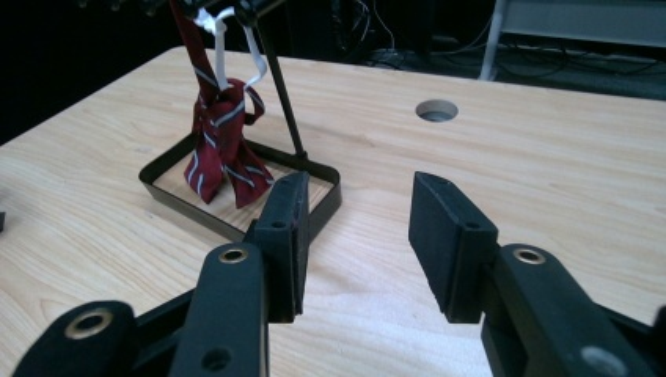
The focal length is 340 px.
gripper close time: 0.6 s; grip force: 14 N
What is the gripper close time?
0.6 s

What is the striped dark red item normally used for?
Wearing around the neck

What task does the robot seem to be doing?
Handling ties on a rack

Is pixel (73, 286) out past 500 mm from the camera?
no

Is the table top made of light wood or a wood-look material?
Yes, it is

